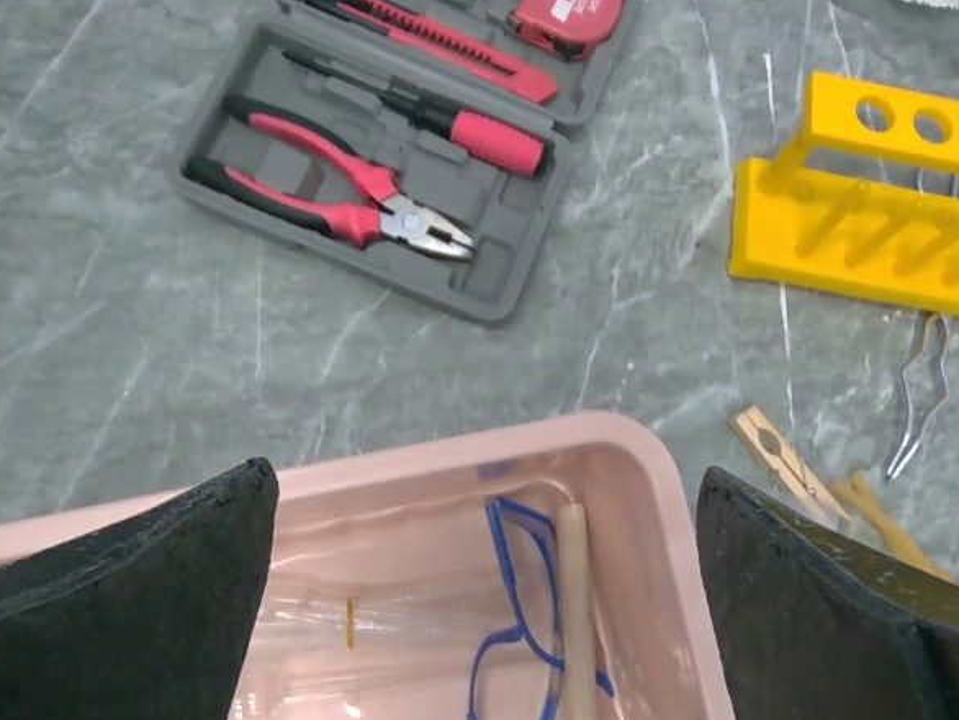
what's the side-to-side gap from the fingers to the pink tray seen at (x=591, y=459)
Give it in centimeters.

3.5cm to the right.

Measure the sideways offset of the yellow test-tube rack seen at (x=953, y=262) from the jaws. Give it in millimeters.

275mm to the right.

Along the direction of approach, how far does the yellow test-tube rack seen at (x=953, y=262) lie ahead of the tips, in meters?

0.260m.

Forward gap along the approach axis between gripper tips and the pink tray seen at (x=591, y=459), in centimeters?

7.6cm.

